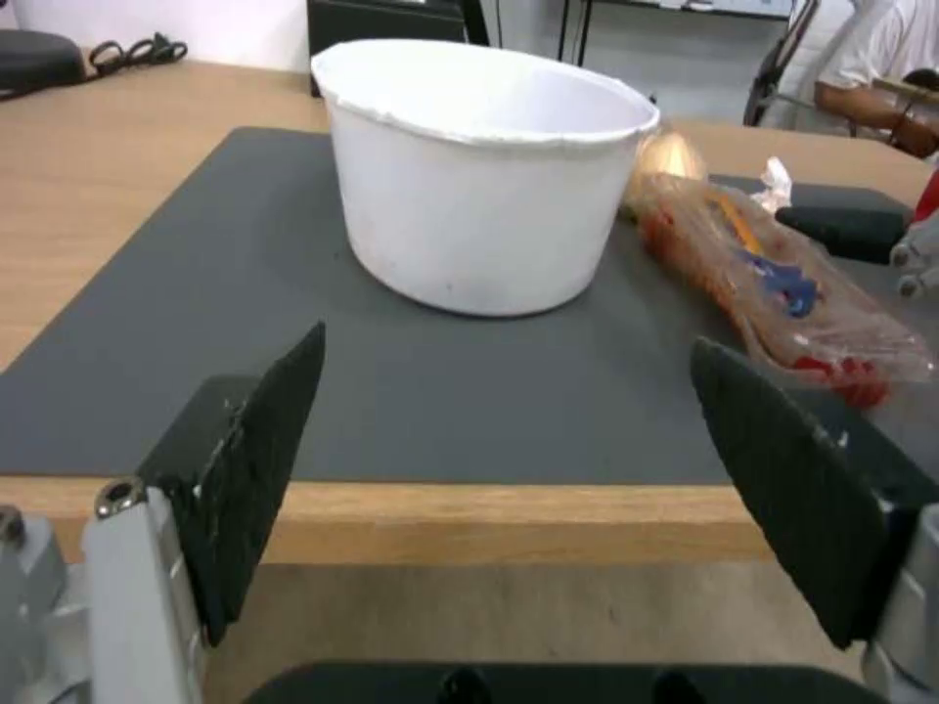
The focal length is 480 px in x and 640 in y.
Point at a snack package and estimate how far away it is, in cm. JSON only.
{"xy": [807, 324], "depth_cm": 27.1}
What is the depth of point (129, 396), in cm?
22.7
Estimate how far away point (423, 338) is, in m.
0.29
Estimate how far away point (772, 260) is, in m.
0.32
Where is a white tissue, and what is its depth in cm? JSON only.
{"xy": [778, 197], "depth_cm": 45.8}
